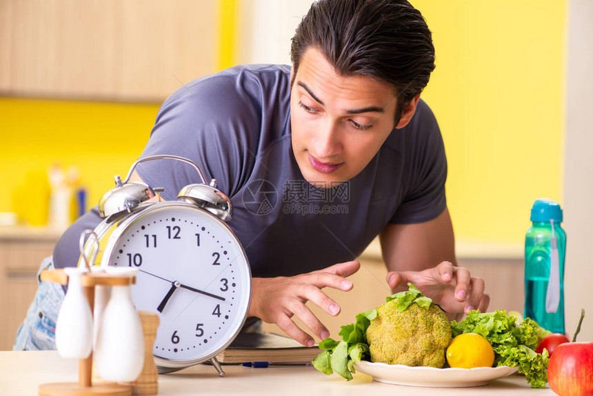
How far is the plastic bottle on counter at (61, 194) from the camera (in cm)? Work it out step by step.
Edge pixels: (59, 165), (59, 231)
Physical span ≈ 22.5 cm
Span in the image = 231 - 165 = 66 px
Focal length ≈ 1350 px
Depth = focal length × physical span / span in the image = 1350 × 22.5 / 66 = 460.2 cm
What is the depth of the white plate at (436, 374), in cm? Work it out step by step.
Edge pixels: (354, 367), (513, 373)
Physical span ≈ 20.2 cm
Span in the image = √((513 - 354)² + (373 - 367)²) = 159 px
Depth = focal length × physical span / span in the image = 1350 × 20.2 / 159 = 171.5 cm
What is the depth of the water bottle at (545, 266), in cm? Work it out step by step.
Edge pixels: (546, 199), (544, 329)
Physical span ≈ 19.9 cm
Span in the image = √((546 - 544)² + (329 - 199)²) = 130 px
Depth = focal length × physical span / span in the image = 1350 × 19.9 / 130 = 206.7 cm
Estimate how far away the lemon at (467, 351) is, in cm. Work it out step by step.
Edge pixels: (445, 353), (494, 353)
Physical span ≈ 6.2 cm
Span in the image = 494 - 445 = 49 px
Depth = focal length × physical span / span in the image = 1350 × 6.2 / 49 = 170.8 cm
